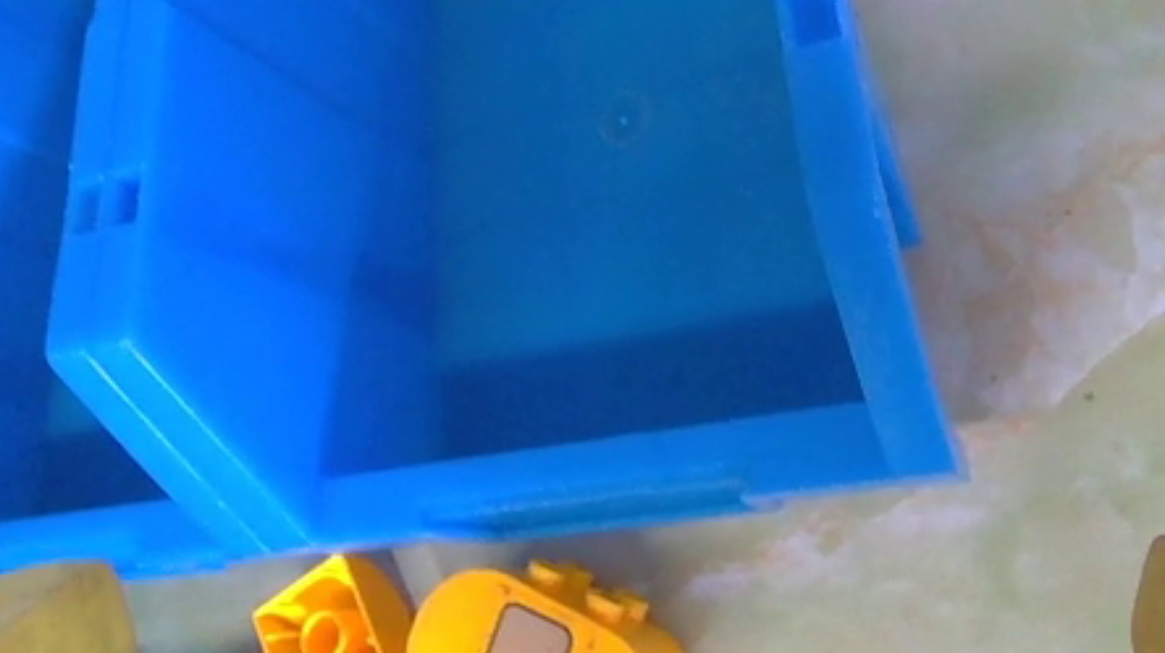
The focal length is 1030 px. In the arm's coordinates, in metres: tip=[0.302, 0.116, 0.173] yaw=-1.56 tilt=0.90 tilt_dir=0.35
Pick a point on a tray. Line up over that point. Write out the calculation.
Tray: at (617, 106)
Going straight down, the gripper lands at: (907, 608)
Error right in the picture ≈ -0.065 m
Error up in the picture ≈ 0.138 m
Picture right, in the arm's axes = (cos(yaw), sin(yaw)) = (cos(-1.56), sin(-1.56)) = (0.011, -1.000)
Picture up, in the arm's axes = (-sin(yaw), cos(yaw)) = (1.000, 0.011)
Move = error right × picture right + error up × picture up = -0.065 × (0.011, -1.000) + 0.138 × (1.000, 0.011) = (0.137, 0.067) m
Target = tip + move = (0.302, 0.116) + (0.137, 0.067) = (0.439, 0.183) m
Distance to move = √(0.137² + 0.067²) = 0.153 m
Already lined up (within 0.02 m)? 0.153 ≥ 0.02, so no
